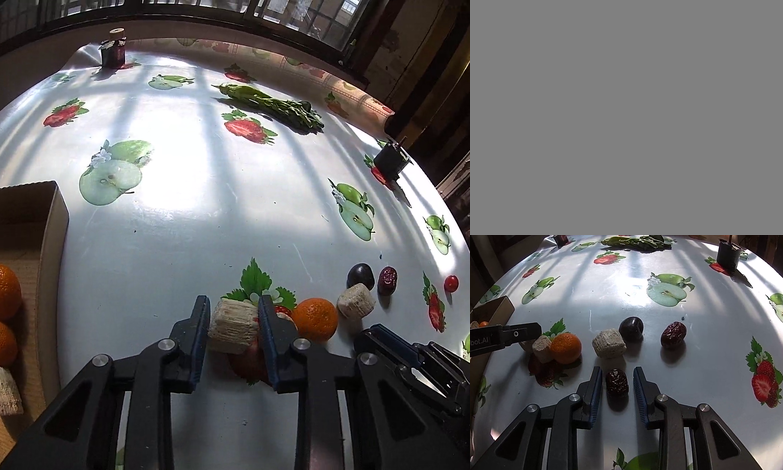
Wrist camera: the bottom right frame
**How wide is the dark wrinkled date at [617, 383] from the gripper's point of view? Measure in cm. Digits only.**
1.8

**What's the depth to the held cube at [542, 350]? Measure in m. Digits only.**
0.135

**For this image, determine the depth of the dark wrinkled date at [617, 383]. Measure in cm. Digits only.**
11.1

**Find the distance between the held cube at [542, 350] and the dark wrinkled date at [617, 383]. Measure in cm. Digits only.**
8.5

